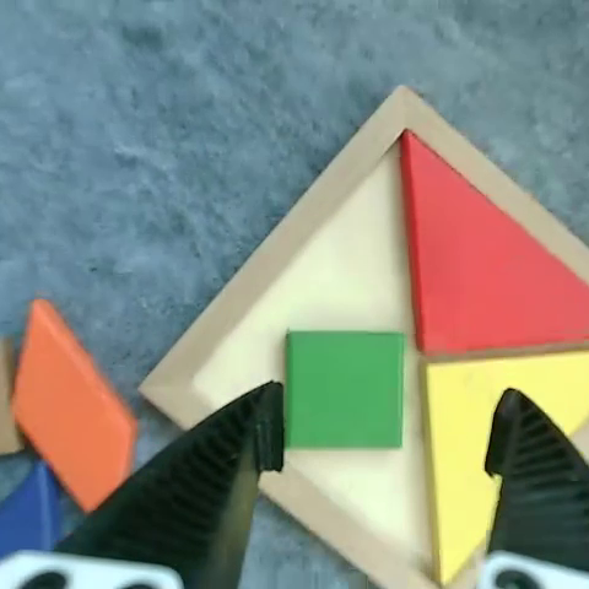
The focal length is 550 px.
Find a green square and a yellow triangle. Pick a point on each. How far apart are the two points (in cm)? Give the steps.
Green square: at (342, 389), depth ≈ 16.3 cm
Yellow triangle: at (463, 423), depth ≈ 16.6 cm
Difference in the image plane ≈ 3.8 cm
Depth difference = 16.6 - 16.3 = 0.3 cm
Total distance = √(difference in the image plane² + depth difference²) = √(3.8² + 0.3²) = 3.8 cm
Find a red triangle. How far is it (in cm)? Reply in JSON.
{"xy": [476, 264], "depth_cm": 16.6}
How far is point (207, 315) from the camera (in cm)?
16.4
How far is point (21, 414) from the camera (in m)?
0.16
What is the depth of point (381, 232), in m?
0.17
